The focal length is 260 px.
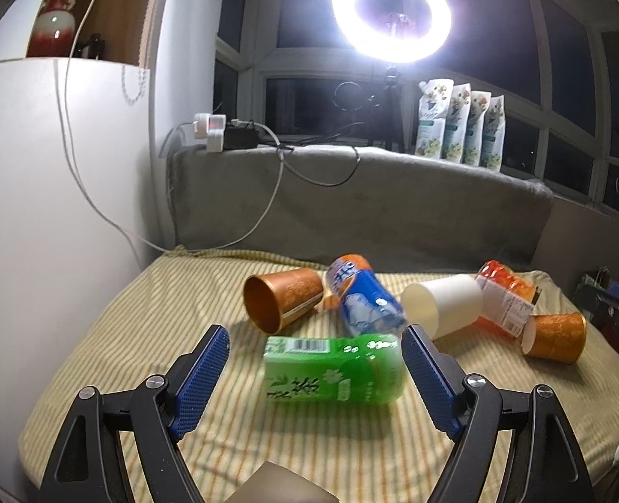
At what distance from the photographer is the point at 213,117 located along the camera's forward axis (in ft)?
1.409

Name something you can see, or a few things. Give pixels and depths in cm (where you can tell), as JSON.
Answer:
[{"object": "ring light", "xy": [391, 16]}, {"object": "grey padded backrest", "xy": [364, 204], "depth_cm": 45.3}, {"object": "orange-red bottle", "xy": [507, 296], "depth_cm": 25.8}, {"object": "orange cup", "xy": [280, 300], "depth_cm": 27.1}, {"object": "blue bottle", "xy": [364, 300], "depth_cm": 27.2}, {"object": "striped cloth", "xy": [107, 358], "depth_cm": 22.4}]

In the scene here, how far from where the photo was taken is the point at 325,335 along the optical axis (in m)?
0.299

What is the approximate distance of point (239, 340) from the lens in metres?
0.282

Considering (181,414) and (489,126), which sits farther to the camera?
(489,126)

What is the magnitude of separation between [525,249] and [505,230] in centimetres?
9.1

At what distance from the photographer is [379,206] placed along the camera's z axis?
1.484 feet

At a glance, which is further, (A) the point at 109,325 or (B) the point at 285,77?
(B) the point at 285,77

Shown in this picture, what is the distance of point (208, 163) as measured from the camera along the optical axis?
0.443 meters

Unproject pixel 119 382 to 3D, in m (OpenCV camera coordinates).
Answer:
(-0.204, 0.137, 0.200)

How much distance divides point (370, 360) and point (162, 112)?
1.906 feet

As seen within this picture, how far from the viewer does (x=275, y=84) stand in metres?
1.041

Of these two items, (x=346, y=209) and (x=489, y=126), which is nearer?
(x=346, y=209)

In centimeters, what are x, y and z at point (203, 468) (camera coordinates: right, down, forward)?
(-8.3, 16.6, 13.8)

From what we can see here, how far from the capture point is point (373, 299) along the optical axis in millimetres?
269

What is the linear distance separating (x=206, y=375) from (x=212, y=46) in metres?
0.846

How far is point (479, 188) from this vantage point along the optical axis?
420 mm

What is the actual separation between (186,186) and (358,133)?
1.198 ft
